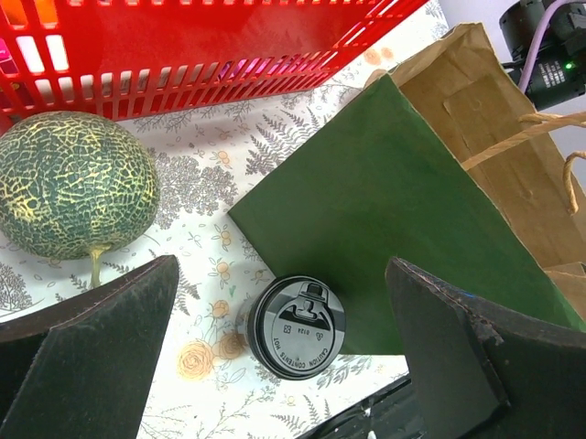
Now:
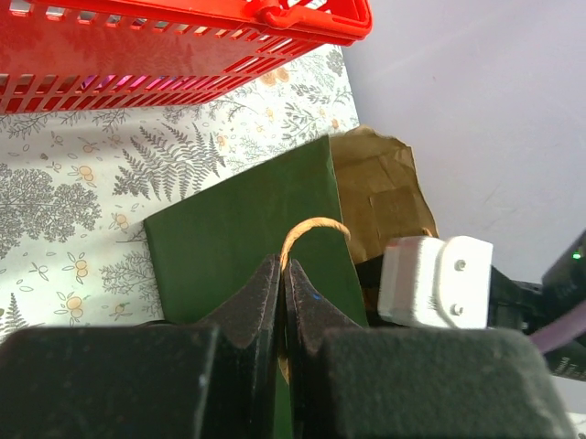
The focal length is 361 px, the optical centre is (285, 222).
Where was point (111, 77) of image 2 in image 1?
[241, 63]
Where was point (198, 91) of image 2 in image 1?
[311, 73]
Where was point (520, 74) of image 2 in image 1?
out of view
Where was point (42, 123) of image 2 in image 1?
[188, 119]
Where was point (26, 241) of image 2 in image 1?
[183, 215]
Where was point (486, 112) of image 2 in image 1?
out of view
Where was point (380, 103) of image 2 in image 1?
hidden
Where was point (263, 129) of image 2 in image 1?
hidden
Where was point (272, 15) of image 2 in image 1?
out of view
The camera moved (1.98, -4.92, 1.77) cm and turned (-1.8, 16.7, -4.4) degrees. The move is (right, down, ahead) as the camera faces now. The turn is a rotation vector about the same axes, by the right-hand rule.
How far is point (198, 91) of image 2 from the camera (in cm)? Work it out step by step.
Same point in image 1: (311, 73)
Lens distortion: small
Without the rotation = (311, 73) rotated by (1.8, -16.7, 4.4) degrees = (217, 55)
Shift in y = 55 - 91 = -36 px
Pixels from centre = 55 - 222 = -167 px
Depth = (focal length · move down - pixels from centre · move ahead) / shift = (361 · (-4.92) - (-167) · 1.77) / (-36) = (-1776.12 - (-295.59)) / (-36) = -1480.53 / (-36) = 41.1 cm
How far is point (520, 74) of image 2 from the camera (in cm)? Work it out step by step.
Same point in image 1: out of view, so can't triangulate
Estimated depth ≈ 58.5 cm
